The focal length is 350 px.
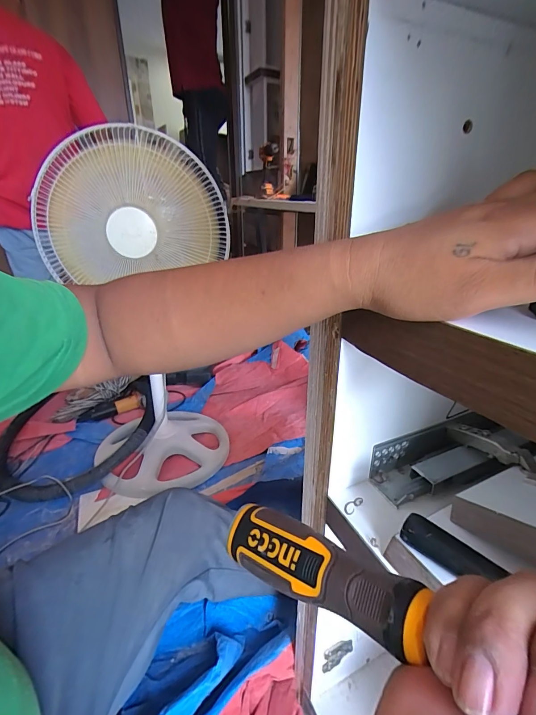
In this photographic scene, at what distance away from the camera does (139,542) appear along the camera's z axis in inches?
19.03

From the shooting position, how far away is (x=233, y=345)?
0.27 meters

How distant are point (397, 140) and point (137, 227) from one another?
1.922 ft

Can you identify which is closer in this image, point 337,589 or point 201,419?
point 337,589

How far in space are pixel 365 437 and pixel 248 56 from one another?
2.04 meters

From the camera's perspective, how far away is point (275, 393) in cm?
141.8

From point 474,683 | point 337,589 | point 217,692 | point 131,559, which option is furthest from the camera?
point 217,692

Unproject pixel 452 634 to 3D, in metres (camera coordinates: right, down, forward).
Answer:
(0.063, 0.095, 0.120)

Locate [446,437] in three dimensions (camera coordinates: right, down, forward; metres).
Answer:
(0.204, 0.091, 0.399)

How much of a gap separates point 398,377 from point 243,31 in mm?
2064

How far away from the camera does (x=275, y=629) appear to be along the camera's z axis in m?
0.63

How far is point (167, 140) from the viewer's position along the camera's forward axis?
773 mm

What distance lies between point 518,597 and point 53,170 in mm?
949

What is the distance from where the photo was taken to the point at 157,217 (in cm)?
83.1

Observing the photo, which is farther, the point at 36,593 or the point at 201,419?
the point at 201,419

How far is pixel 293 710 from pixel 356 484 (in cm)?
44.8

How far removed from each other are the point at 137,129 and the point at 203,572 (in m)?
0.89

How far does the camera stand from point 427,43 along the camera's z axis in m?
0.21

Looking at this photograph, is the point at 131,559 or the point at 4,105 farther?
the point at 4,105

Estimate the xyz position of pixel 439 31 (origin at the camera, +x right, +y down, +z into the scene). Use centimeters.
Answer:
(10.2, -19.3, 20.7)

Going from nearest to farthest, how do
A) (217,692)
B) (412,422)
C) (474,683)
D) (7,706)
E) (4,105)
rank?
(474,683), (7,706), (412,422), (217,692), (4,105)

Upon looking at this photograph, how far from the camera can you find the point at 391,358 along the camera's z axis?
235 millimetres

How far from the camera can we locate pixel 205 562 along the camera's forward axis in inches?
21.40
